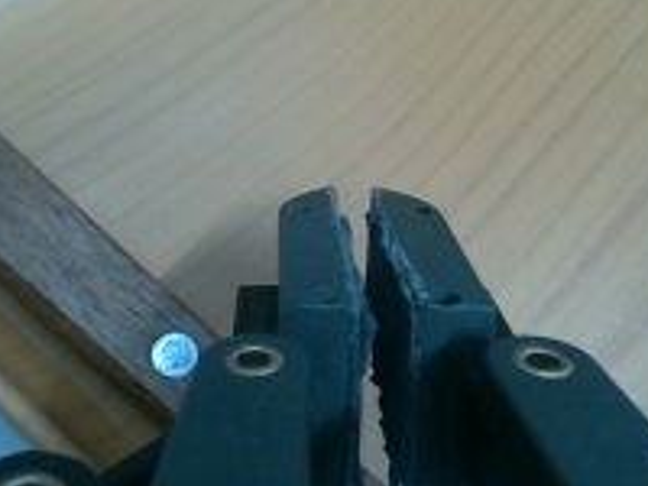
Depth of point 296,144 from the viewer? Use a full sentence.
From the viewpoint of this photo, point 296,144 is 5.0 inches away.

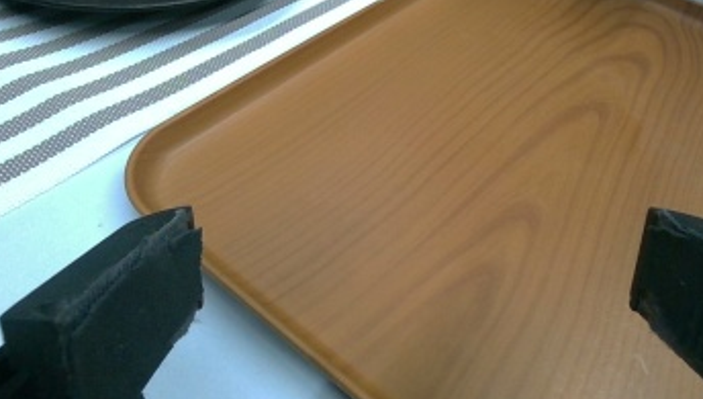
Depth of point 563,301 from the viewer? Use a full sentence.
From the viewpoint of this photo, point 563,301 is 6.5 inches away.

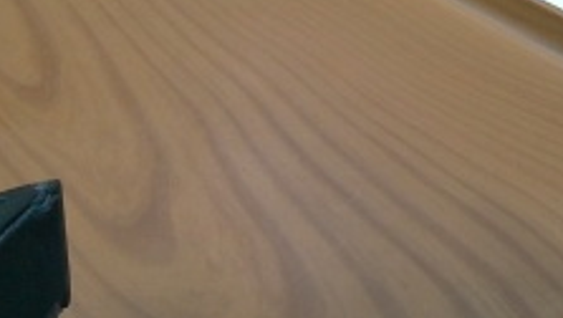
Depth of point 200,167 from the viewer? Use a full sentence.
From the viewpoint of this photo, point 200,167 is 6.5 inches away.

